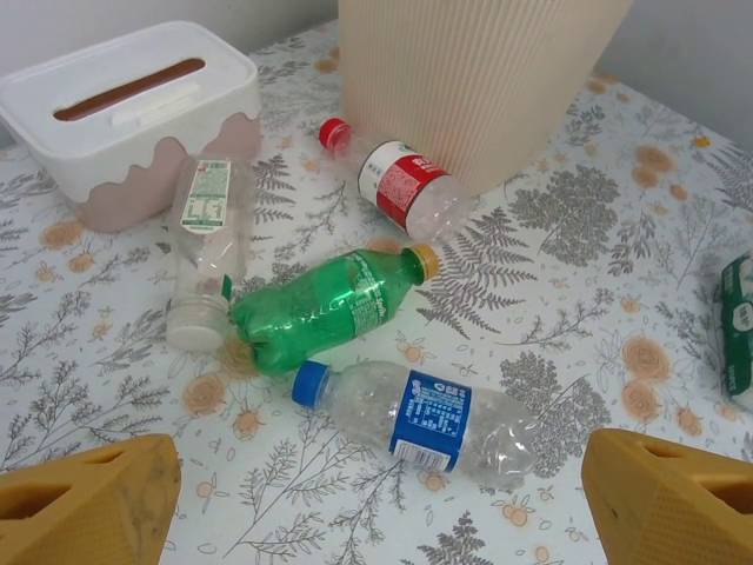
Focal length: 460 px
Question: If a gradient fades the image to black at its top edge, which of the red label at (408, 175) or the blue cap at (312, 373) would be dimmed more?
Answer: the red label

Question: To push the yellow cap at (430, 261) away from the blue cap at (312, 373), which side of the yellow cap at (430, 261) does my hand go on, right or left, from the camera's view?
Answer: left

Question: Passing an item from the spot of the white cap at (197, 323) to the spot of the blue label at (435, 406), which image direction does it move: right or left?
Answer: right

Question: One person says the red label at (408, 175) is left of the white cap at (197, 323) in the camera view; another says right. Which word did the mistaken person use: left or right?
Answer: left

